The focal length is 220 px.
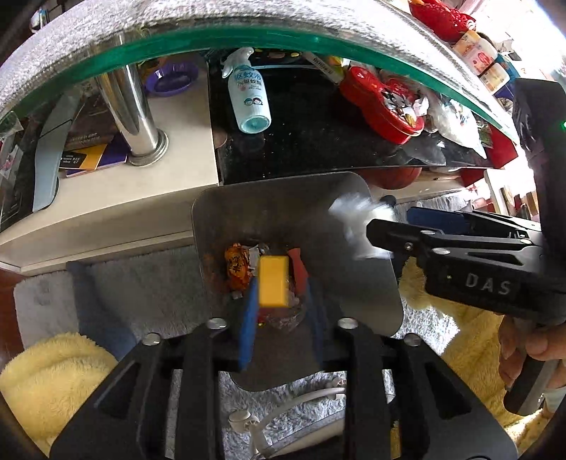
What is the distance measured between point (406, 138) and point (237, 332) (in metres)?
0.35

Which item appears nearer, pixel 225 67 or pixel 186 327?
pixel 225 67

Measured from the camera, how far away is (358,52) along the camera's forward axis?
0.08 meters

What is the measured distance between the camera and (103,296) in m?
0.31

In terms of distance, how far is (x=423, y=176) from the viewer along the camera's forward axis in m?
0.48

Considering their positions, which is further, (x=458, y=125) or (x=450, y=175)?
(x=450, y=175)

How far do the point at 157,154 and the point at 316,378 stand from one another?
47.7 centimetres

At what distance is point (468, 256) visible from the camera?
6.2 centimetres

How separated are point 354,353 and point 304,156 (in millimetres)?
228

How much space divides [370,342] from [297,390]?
1.353 feet

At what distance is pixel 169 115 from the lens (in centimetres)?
21.2

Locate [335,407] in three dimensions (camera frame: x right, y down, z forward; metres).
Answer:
(0.116, 0.408, 0.358)

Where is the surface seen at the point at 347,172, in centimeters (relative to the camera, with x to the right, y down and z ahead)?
(7.3, -6.3, 23.9)

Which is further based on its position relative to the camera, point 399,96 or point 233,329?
point 399,96

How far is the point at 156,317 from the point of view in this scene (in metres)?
0.34

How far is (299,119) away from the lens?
26.7cm

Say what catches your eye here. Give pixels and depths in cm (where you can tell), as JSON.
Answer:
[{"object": "orange wrapper", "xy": [236, 271]}, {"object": "yellow block", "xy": [273, 281]}, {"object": "metal bin", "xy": [219, 212], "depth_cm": 19.7}, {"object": "white plastic bag", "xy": [361, 221], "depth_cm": 22.7}, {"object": "spray bottle", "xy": [248, 93], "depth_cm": 21.0}]

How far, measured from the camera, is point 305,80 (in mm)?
298
